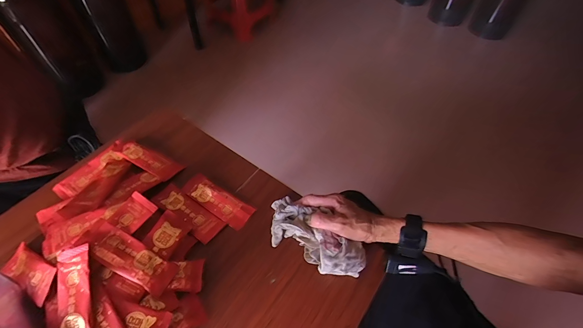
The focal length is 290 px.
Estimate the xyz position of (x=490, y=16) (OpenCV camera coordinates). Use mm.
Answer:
(1495, -1107, 2207)

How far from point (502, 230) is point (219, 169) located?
0.463m

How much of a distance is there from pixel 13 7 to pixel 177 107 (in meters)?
0.869

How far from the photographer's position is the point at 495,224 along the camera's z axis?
406 millimetres

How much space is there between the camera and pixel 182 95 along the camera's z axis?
189.7 centimetres

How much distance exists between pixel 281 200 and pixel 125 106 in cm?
149.7

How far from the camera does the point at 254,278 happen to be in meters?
0.450

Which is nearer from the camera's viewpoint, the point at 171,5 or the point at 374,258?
the point at 374,258

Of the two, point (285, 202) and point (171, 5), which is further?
point (171, 5)

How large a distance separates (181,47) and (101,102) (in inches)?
21.01

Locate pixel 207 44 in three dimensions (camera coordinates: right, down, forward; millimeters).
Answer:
(-501, -713, 1761)

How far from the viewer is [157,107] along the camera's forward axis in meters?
1.766

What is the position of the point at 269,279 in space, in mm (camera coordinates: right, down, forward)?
(-33, 177, 449)

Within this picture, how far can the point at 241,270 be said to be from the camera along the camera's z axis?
0.457 m

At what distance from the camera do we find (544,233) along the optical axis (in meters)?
0.376

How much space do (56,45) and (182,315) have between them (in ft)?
4.848

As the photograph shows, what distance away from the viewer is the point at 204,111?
2.046 meters

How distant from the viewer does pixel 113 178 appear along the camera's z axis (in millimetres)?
515

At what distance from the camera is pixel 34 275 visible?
1.346ft

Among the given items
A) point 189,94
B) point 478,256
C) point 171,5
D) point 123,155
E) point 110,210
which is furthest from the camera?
point 189,94

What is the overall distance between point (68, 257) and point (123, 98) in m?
1.461

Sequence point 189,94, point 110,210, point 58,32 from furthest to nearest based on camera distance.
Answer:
point 189,94, point 58,32, point 110,210

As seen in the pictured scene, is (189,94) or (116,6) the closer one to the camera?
(116,6)
